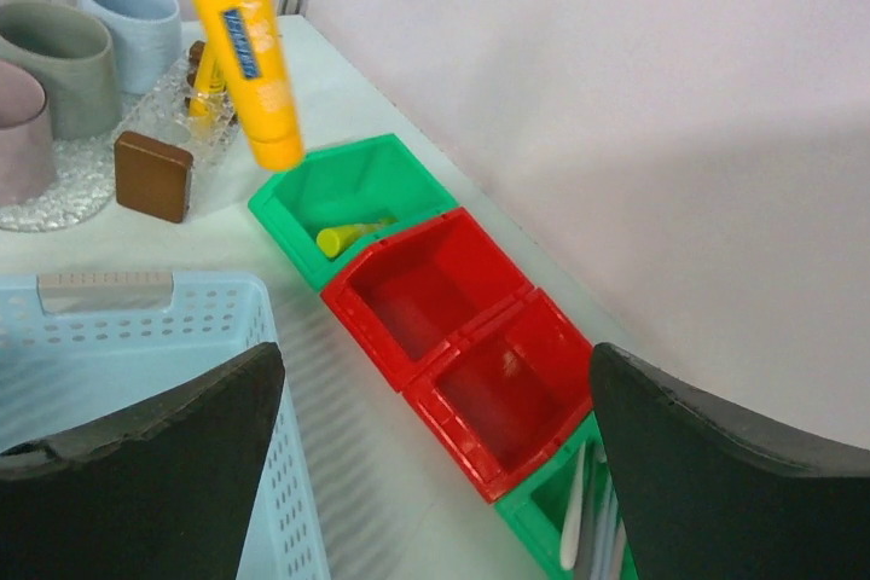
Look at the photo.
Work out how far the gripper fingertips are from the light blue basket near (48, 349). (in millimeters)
roughly 362 mm
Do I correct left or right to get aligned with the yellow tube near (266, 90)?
The yellow tube near (266, 90)? left.
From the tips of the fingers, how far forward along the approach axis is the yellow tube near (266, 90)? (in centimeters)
Around 15.1 cm to go.
